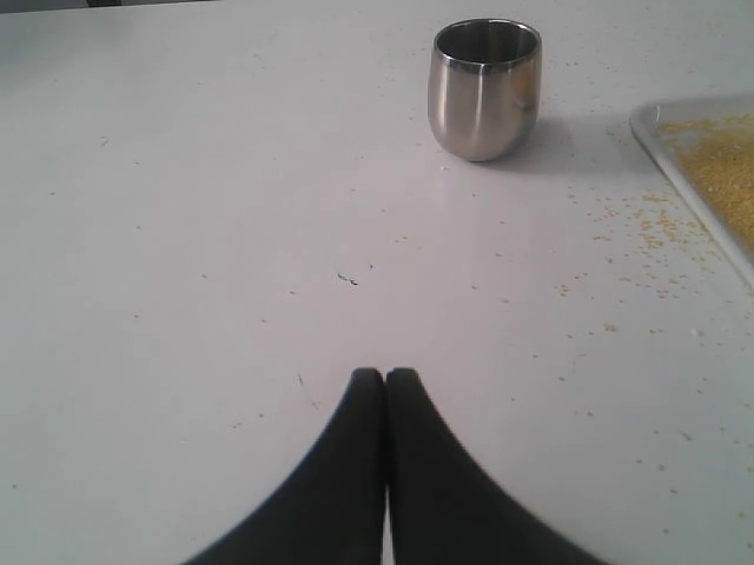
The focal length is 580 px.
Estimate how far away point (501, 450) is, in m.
0.249
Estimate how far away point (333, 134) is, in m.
0.441
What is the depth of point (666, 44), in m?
0.511
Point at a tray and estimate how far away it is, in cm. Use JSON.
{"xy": [653, 114], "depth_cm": 42.4}
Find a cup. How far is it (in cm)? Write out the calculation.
Pixel: (485, 71)
Edges: (429, 86), (538, 93)
Apparent size = √((538 − 429)² + (93 − 86)²) = 109 px
Physical size ≈ 6.9 cm
Distance from the camera = focal length × physical size / apparent size = 580 × 6.9 / 109 = 36.7 cm
